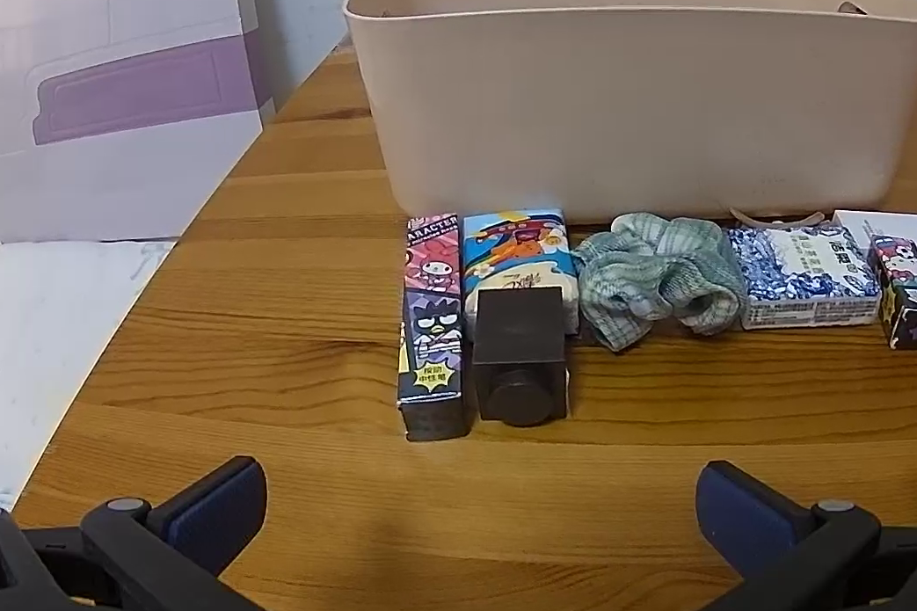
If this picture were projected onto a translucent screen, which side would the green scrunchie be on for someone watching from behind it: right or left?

left

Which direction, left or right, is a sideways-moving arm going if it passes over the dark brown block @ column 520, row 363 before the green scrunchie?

right

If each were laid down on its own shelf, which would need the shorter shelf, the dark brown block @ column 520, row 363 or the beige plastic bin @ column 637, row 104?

the dark brown block

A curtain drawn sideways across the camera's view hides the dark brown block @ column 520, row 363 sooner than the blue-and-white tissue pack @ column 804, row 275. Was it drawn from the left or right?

left

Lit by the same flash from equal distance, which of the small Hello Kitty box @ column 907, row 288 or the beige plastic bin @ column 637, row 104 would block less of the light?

the small Hello Kitty box

